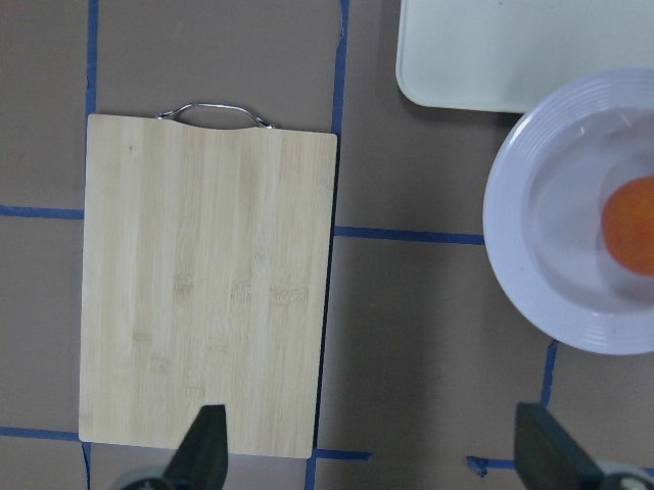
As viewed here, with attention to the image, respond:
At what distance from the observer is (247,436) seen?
0.493 m

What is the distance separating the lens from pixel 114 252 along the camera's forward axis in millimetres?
471

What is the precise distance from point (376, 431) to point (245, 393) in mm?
145

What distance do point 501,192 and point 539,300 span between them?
0.107m

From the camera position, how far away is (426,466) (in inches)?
20.04

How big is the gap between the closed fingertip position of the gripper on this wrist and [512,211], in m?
0.311

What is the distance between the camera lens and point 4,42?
0.459m

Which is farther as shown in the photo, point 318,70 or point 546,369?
point 546,369

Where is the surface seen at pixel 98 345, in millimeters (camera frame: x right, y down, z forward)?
(-236, 101, 483)

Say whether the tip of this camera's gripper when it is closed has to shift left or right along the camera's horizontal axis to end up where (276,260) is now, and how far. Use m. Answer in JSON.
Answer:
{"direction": "left", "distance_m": 0.065}

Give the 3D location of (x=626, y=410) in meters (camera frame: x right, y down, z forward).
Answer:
(0.316, 0.175, 0.502)

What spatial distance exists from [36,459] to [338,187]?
0.437m

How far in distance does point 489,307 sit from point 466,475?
0.608 feet

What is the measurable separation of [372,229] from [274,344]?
0.505 feet

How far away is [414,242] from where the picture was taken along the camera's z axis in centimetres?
48.2

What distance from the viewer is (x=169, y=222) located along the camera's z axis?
46.7 cm

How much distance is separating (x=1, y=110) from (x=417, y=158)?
1.360ft

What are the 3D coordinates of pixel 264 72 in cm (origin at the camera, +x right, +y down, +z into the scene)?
(-6.4, -17.0, 46.3)

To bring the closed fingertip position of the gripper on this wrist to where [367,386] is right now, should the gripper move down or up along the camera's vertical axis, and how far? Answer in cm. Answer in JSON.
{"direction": "down", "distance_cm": 9.0}

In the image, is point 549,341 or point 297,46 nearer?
point 297,46

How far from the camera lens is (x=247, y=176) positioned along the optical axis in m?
0.462

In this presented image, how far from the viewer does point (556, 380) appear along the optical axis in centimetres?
49.8

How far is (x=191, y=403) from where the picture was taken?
489 millimetres

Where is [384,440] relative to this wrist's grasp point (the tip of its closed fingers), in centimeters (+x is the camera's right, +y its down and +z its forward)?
(4.6, 14.9, 34.5)

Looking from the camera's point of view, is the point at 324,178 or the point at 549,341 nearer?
the point at 324,178
